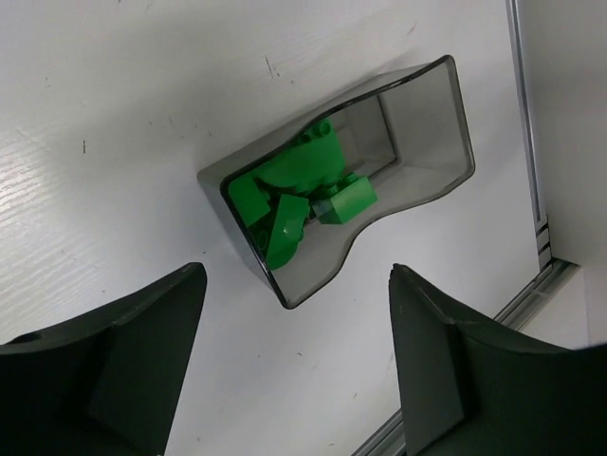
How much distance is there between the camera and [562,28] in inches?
14.01

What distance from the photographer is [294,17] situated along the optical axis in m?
0.230

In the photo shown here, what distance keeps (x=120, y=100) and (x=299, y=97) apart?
107 mm

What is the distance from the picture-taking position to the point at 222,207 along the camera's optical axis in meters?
0.234

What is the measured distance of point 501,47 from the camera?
32.7 cm

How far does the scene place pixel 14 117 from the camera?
175 mm

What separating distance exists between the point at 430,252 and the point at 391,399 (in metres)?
0.151

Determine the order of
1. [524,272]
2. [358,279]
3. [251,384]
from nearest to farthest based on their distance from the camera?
[251,384] < [358,279] < [524,272]

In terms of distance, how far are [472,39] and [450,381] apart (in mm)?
320

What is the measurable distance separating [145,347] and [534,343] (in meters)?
0.091

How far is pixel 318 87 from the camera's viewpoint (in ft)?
0.817

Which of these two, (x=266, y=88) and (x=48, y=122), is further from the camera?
(x=266, y=88)

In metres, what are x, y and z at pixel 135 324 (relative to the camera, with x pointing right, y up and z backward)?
(-0.042, -0.023, -0.093)

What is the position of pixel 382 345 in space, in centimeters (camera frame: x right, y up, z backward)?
(7.2, -10.4, -33.9)

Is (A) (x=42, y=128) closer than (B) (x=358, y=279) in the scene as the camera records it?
Yes

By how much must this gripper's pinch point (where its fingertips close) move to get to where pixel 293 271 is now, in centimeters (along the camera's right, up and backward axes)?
(0.0, -0.7, -7.6)

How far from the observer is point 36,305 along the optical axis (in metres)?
0.197

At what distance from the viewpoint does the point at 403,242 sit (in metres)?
0.322

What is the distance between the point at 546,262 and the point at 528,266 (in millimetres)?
80

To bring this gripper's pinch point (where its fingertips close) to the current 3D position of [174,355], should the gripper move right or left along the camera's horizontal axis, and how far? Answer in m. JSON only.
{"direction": "left", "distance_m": 0.035}

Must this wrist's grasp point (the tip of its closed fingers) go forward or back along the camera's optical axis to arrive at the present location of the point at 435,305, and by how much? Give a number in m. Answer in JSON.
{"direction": "back", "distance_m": 0.052}

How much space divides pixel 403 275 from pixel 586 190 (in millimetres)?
421

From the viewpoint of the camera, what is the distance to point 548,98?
15.66 inches

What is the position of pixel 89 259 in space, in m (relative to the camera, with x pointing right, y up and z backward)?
(-0.119, -0.016, -0.205)

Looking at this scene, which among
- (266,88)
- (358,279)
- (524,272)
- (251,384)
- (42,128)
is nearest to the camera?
(42,128)

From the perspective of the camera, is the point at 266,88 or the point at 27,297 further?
the point at 266,88

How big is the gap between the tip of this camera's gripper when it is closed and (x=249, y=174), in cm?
7.7
